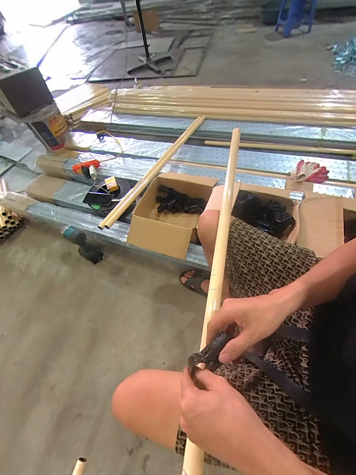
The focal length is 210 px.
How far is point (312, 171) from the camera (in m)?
1.109
